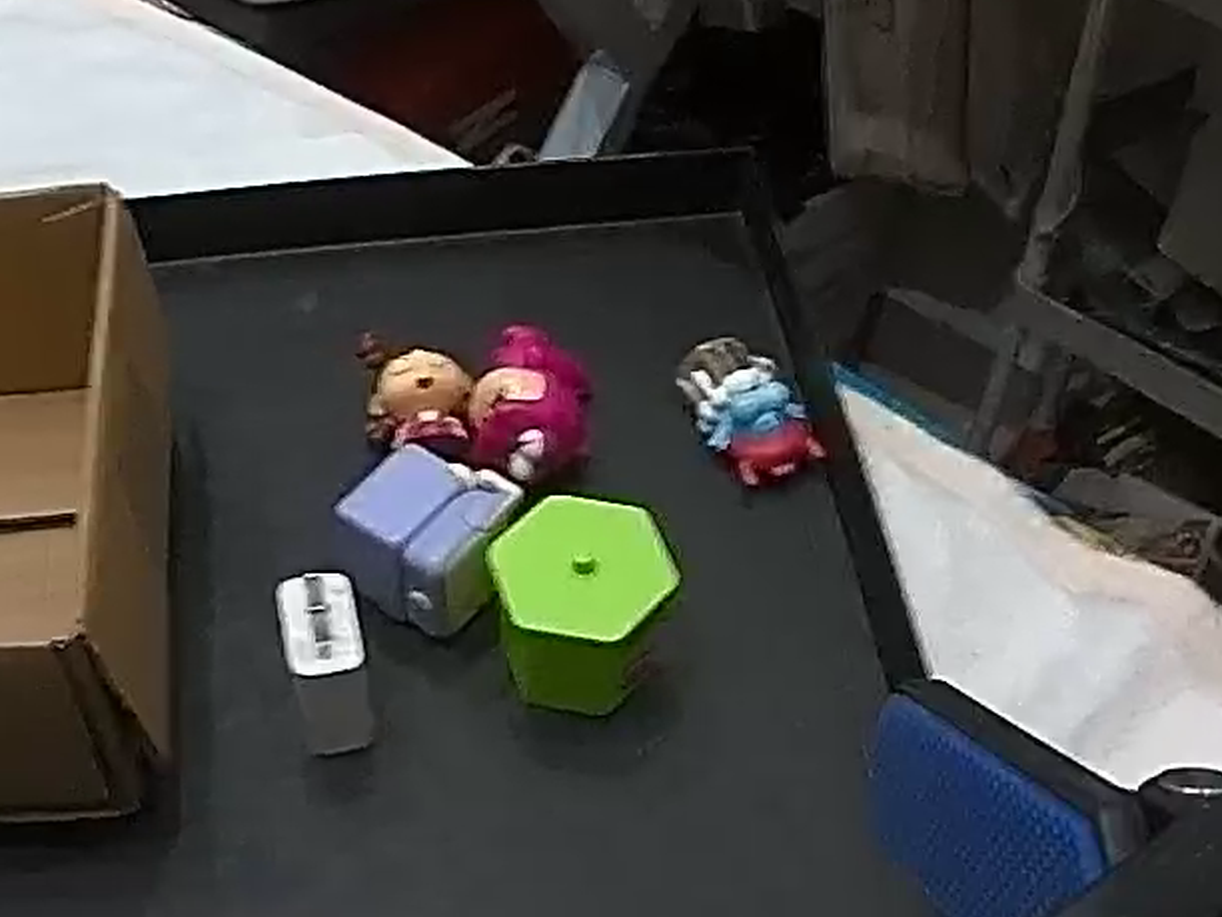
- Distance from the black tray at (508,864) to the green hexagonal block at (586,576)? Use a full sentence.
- The 3D distance between the green hexagonal block at (586,576) and the black tray at (508,864) comes to 8.9 centimetres.
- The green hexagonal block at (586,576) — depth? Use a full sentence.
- From the viewpoint of this photo, the green hexagonal block at (586,576) is 43.6 centimetres away.
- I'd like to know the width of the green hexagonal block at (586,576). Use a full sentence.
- The green hexagonal block at (586,576) measures 4.8 centimetres across.
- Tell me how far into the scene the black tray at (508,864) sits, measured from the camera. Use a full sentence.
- The black tray at (508,864) sits 41.6 centimetres from the camera.
